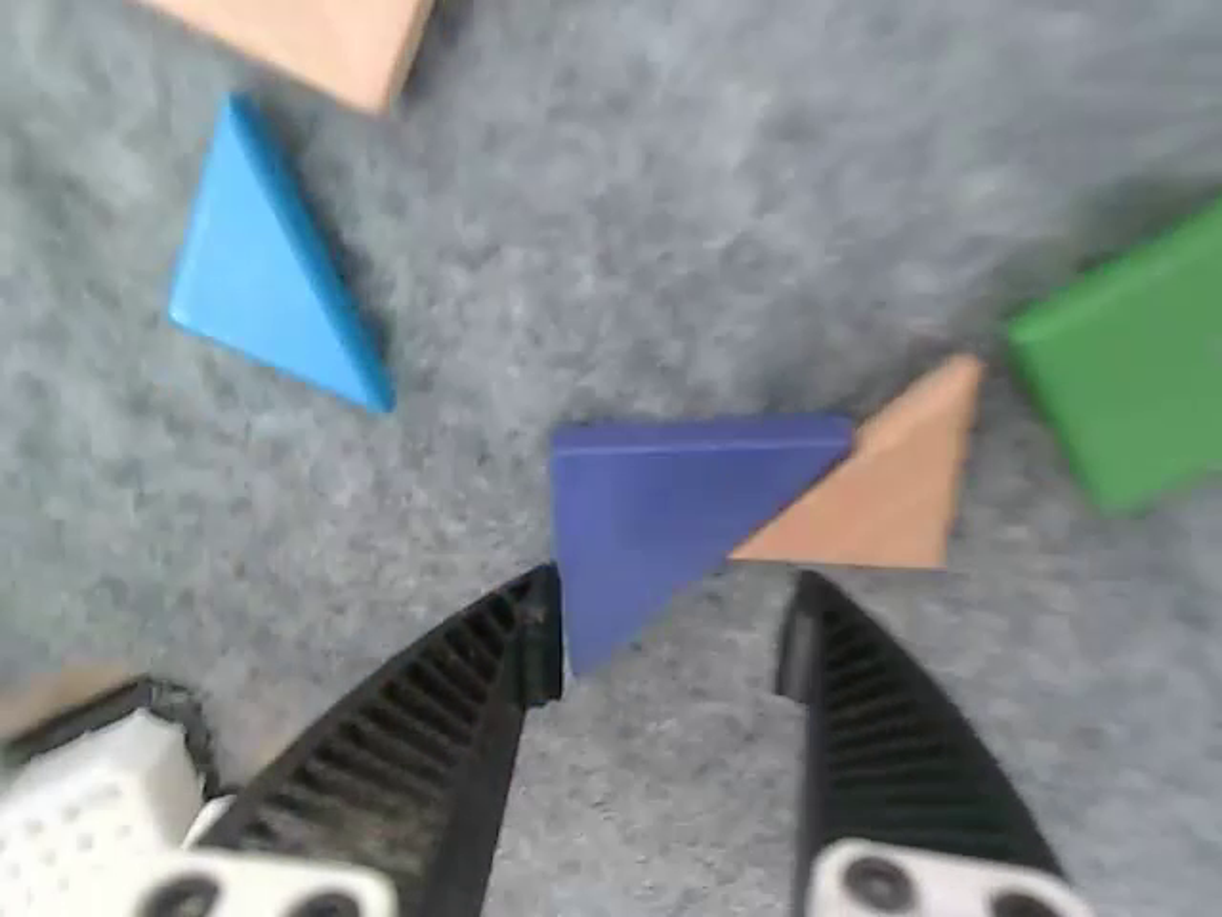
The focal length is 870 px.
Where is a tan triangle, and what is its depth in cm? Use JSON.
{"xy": [881, 511], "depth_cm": 13.9}
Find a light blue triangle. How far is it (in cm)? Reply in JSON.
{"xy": [260, 291], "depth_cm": 12.8}
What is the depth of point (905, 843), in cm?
8.0
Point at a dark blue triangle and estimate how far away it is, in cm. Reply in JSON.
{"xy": [655, 501], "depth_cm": 14.0}
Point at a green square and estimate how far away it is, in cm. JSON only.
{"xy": [1117, 354], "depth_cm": 12.8}
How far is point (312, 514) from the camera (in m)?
0.15
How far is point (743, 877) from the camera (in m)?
0.19
